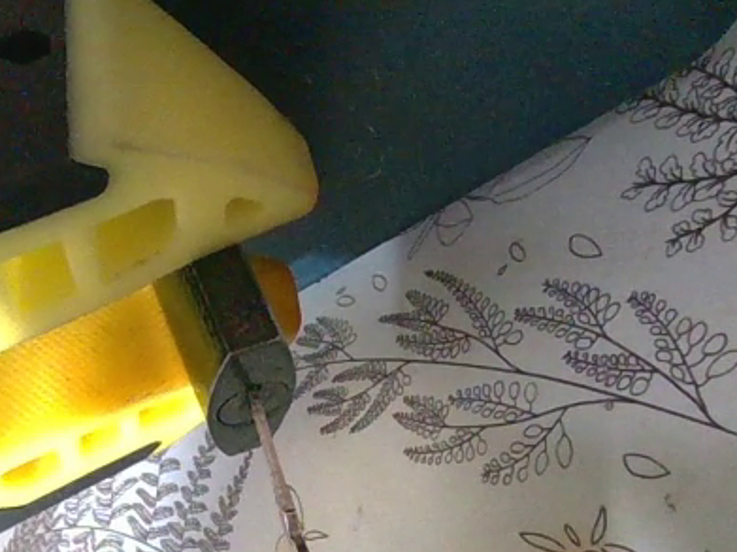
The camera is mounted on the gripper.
Would the spot at pixel (658, 262) be farther from the viewpoint than the spot at pixel (264, 488)? no
How far off is the point near (457, 21) from whoever took this picture? 0.101 meters
Please tell me the depth of the padlock near (238, 366) as seen from the camera. 0.090 meters
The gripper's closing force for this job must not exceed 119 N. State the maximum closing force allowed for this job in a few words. 119 N at most
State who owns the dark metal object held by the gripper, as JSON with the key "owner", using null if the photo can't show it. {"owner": null}
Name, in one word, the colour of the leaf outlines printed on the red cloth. White-cloth
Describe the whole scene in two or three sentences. A gripper with yellow fingers holds a dark, angular metal object with a thin metal piece sticking out of its end. Below it is a pale surface printed with dark outlines of leafy branches, and a dark blue-green area fills the upper part of the view.
